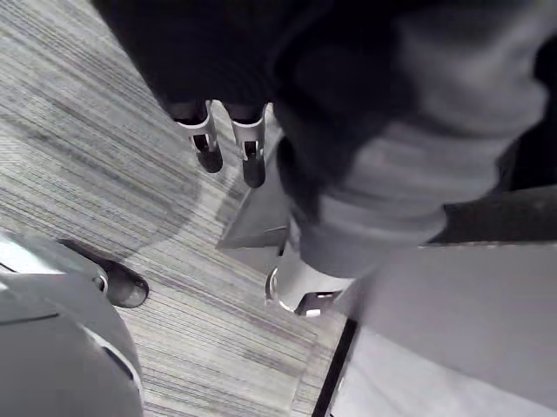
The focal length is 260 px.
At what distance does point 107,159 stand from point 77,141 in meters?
0.057

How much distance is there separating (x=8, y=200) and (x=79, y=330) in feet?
1.614

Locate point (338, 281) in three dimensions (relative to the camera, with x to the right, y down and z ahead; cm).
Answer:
(2.0, 2.5, 10.2)

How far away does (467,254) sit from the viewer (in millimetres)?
93

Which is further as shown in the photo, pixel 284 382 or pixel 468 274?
pixel 284 382

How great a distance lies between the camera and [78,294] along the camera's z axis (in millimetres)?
220

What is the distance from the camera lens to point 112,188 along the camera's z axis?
52.8 centimetres

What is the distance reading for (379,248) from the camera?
0.076 meters

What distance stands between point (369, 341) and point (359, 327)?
5.1cm

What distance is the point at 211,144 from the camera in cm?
16.8

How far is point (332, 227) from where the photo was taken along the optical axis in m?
0.075

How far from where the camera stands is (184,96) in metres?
0.089

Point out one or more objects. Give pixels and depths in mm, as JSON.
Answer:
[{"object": "floor", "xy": [104, 174], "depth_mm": 523}]

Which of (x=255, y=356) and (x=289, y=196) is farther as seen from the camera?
(x=255, y=356)

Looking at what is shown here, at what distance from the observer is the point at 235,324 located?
0.631 m

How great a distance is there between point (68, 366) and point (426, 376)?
0.612m

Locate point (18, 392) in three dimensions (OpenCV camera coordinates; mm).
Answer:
(-105, 68, 100)
